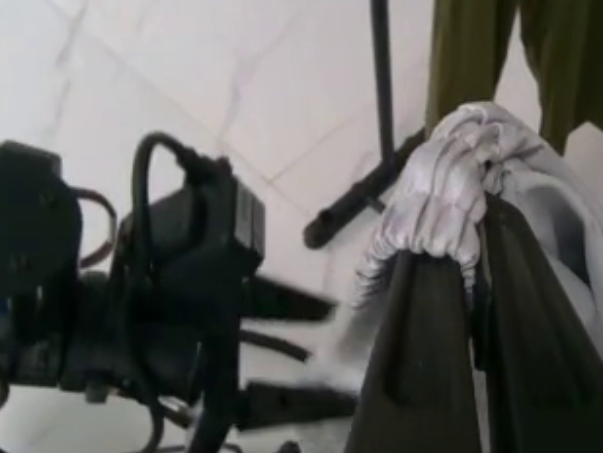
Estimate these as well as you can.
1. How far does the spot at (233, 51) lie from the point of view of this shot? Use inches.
around 54.7 inches
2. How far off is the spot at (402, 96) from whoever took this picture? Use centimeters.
around 126.8 centimeters
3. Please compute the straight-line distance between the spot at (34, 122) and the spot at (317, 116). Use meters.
around 0.574 meters
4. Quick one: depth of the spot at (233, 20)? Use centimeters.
around 143.7 centimeters
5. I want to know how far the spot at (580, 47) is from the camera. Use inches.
around 21.0 inches
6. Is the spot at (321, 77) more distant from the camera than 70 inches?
no
